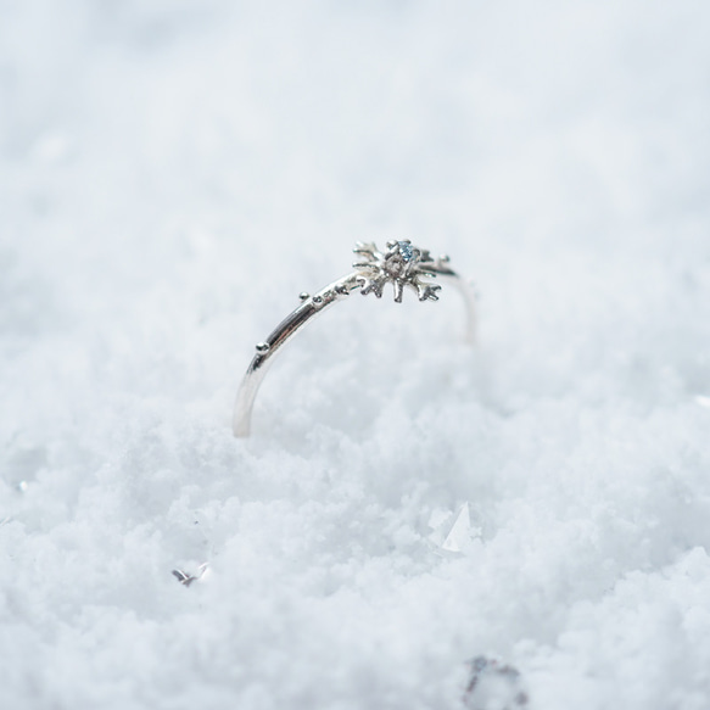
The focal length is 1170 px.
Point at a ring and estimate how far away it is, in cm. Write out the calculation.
Location: (367, 281)
Opposite edges: (235, 403), (445, 255)
Size in the image = sqrt((445 - 235)^2 + (403 - 255)^2) = 257 px
Physical size: about 1.7 cm
Depth = focal length * physical size / size in the image = 1170 * 1.7 / 257 = 7.7 cm
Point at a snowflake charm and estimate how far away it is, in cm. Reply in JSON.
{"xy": [396, 269], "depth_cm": 8.0}
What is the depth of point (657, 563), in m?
0.076
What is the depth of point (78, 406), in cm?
8.2
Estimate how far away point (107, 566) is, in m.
0.073
